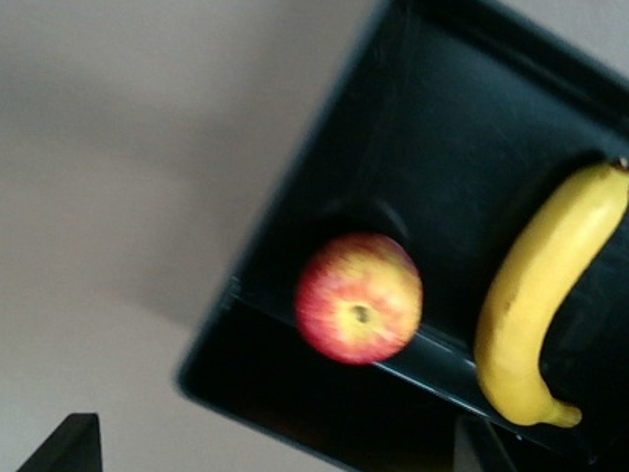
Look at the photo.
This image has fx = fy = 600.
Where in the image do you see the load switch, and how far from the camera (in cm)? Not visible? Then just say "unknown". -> unknown
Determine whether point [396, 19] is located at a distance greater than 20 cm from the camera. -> Yes.
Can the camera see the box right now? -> Yes.
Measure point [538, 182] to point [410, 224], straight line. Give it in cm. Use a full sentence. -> The distance from point [538, 182] to point [410, 224] is 8.2 cm.
